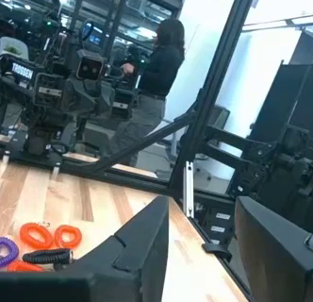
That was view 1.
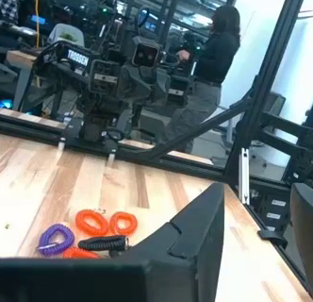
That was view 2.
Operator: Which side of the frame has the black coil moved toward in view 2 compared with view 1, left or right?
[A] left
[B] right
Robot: B
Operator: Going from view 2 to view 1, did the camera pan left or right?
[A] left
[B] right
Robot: B
